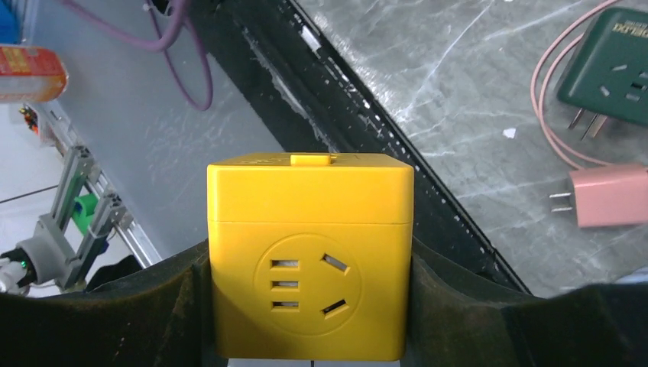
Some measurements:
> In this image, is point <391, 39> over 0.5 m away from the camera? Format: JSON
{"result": false}
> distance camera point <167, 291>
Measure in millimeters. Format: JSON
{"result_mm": 71}
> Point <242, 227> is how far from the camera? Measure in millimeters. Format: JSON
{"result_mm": 94}
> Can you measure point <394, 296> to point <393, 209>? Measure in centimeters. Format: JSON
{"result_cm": 2.6}
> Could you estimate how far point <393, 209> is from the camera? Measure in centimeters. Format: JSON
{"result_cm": 9.3}
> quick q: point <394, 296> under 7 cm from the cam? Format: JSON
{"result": false}
